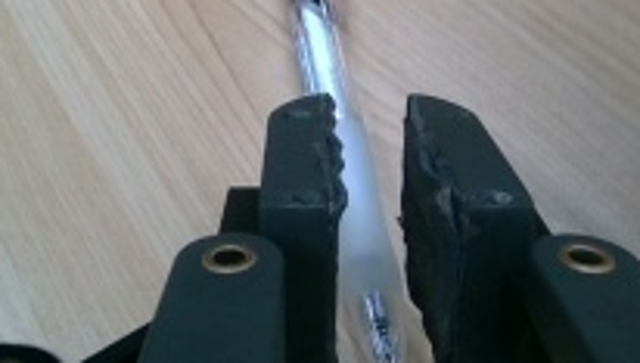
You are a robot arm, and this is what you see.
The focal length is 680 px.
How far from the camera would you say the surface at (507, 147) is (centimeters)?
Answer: About 14.6 centimeters.
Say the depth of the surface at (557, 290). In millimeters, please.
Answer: Roughly 67 millimeters from the viewpoint.
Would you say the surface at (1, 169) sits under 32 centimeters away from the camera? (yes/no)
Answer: yes
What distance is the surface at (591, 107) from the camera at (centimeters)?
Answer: Around 14.8 centimeters.
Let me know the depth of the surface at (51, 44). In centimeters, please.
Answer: 18.0 centimeters.
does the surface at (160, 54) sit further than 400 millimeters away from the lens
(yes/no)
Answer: no
